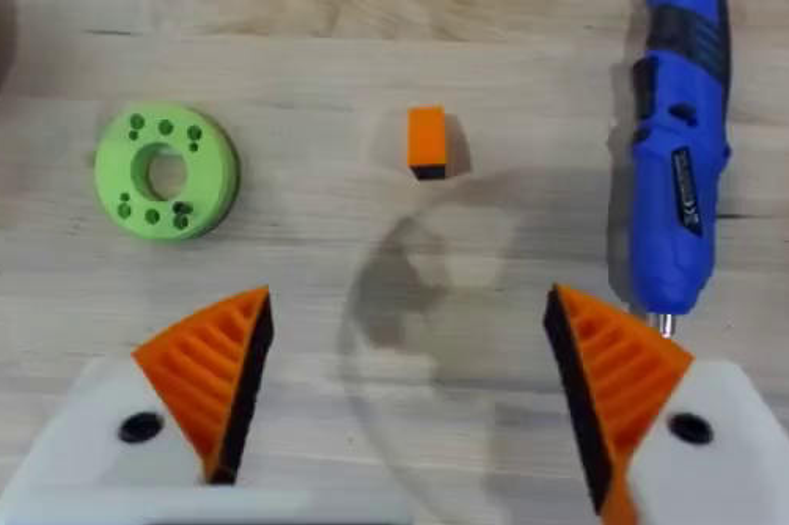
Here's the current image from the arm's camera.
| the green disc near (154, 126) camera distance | 366 mm |
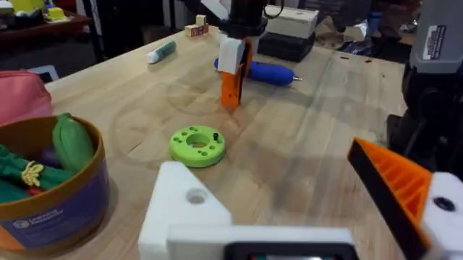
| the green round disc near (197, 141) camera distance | 442 mm |
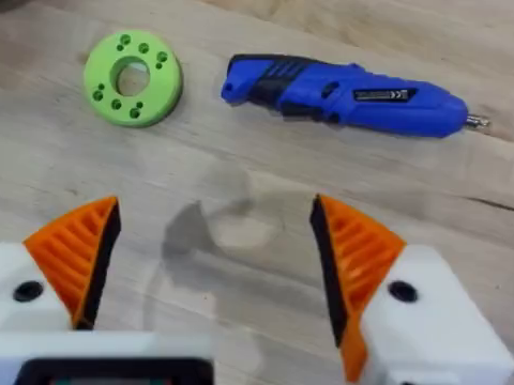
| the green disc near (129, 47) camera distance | 359 mm |
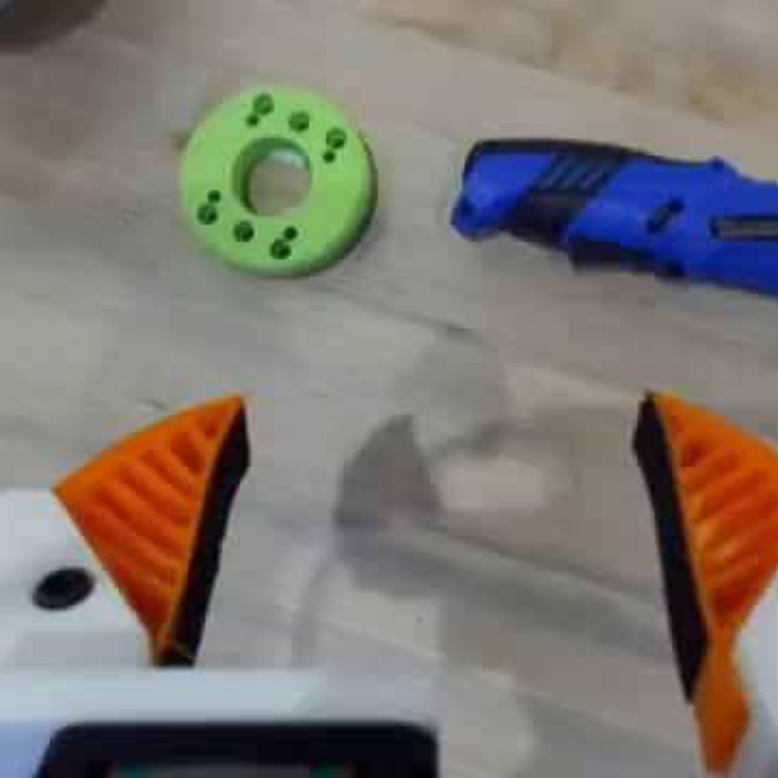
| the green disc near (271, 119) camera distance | 366 mm |
